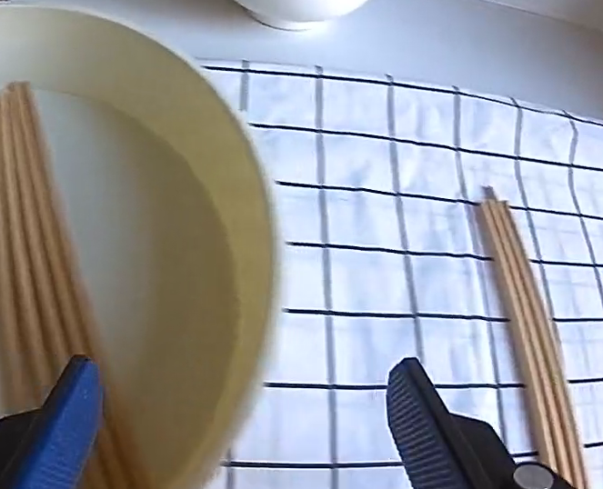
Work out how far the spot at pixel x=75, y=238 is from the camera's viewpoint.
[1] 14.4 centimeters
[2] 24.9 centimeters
2
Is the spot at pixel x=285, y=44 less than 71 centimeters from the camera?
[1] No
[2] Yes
2
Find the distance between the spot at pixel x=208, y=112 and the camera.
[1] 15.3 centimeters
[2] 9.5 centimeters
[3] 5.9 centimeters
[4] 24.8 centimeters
4
